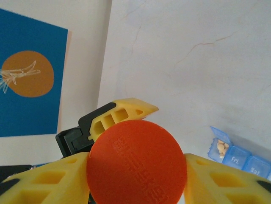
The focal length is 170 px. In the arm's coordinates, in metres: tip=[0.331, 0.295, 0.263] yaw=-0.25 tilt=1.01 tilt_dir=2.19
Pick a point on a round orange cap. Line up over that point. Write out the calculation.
Round orange cap: at (136, 163)
Going straight down, the gripper lands at: (137, 161)
Gap right in the picture ≈ 0.013 m
Gap up in the picture ≈ 0.002 m
Picture right, in the arm's axes = (cos(yaw), sin(yaw)) = (cos(-0.25), sin(-0.25)) = (0.969, -0.247)
Picture up, in the arm's axes = (-sin(yaw), cos(yaw)) = (0.247, 0.969)
Move = gap right × picture right + gap up × picture up = 0.013 × (0.969, -0.247) + 0.002 × (0.247, 0.969) = (0.013, -0.001) m
Goal = tip + move = (0.331, 0.295) + (0.013, -0.001) = (0.344, 0.294) m
Length of the move = √(0.013² + (-0.001)²) = 0.013 m
Lined up before moving (within 0.02 m)? 0.013 < 0.02, so yes
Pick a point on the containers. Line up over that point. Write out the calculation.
Containers: at (237, 155)
Going straight down, the gripper lands at: (137, 161)
Gap right in the picture ≈ -0.029 m (as if seen from straight overhead; perspective puts the point's pixel right of the landing spot)
Gap up in the picture ≈ -0.031 m (as if seen from straight overhead; perspective puts the point's pixel above the landing spot)
Picture right, in the arm's axes = (cos(yaw), sin(yaw)) = (cos(-0.25), sin(-0.25)) = (0.969, -0.247)
Picture up, in the arm's axes = (-sin(yaw), cos(yaw)) = (0.247, 0.969)
Move = gap right × picture right + gap up × picture up = -0.029 × (0.969, -0.247) + (-0.031) × (0.247, 0.969) = (-0.036, -0.023) m
Goal = tip + move = (0.331, 0.295) + (-0.036, -0.023) = (0.295, 0.272) m
Length of the move = √((-0.036)² + (-0.023)²) = 0.043 m
Lined up before moving (within 0.02 m)? 0.043 ≥ 0.02, so no
